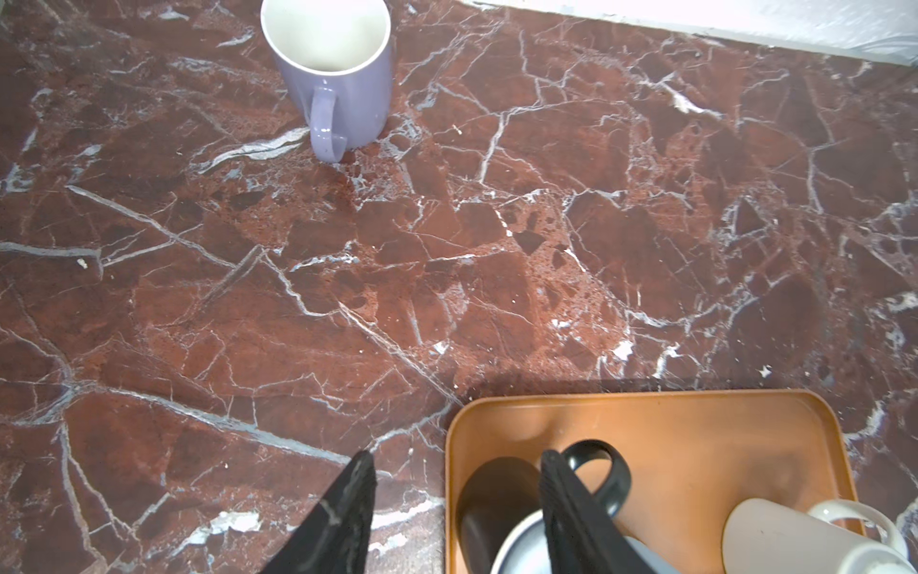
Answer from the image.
Question: Tap the lavender mug seen at x=326, y=37 on its side farthest from the white mug seen at x=776, y=541. Does it scoot right or left as the camera sees it?
Answer: right

Question: Which is nearer to bumping into the bottom border of the picture: the lavender mug seen at x=326, y=37 or the white mug seen at x=776, y=541?
Answer: the white mug

Question: To move the white mug seen at x=776, y=541 onto the spot of the lavender mug seen at x=326, y=37 by the shortest path, which way does it go in the image, right or left?
Answer: left

